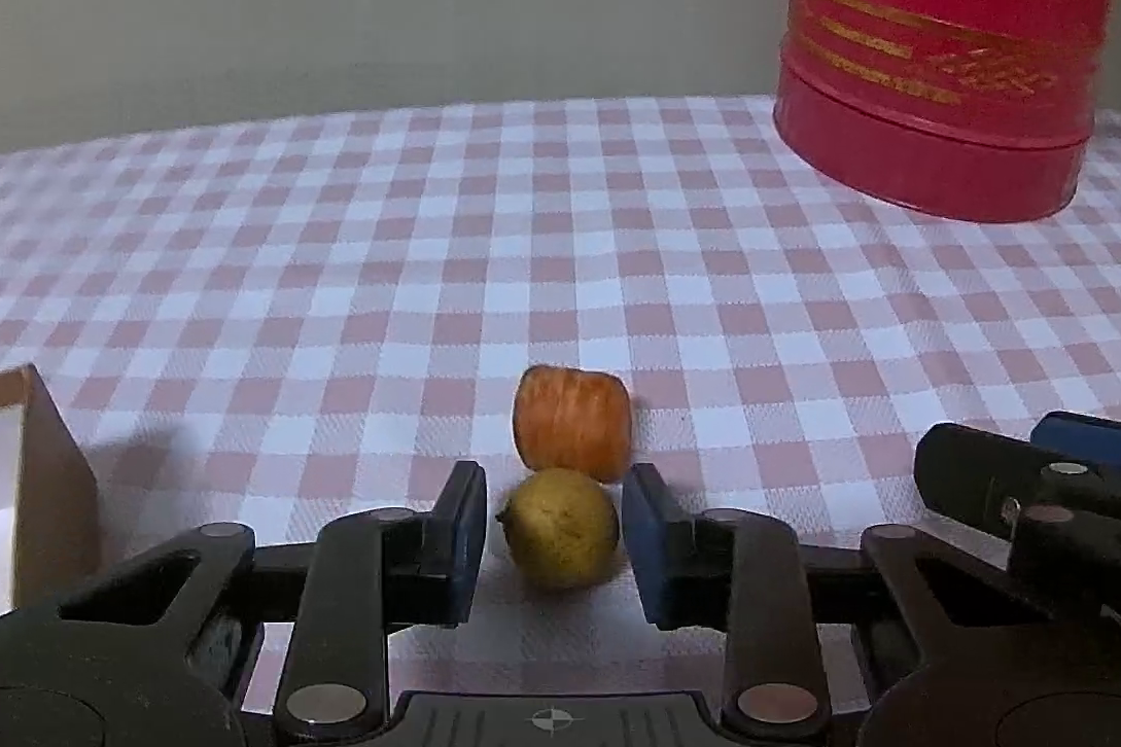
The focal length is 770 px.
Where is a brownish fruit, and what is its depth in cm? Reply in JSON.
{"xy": [572, 419], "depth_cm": 17.3}
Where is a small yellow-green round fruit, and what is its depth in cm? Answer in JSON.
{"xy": [561, 530], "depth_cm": 13.9}
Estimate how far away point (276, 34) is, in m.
0.386
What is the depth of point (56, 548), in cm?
13.8
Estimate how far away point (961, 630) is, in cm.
6.7
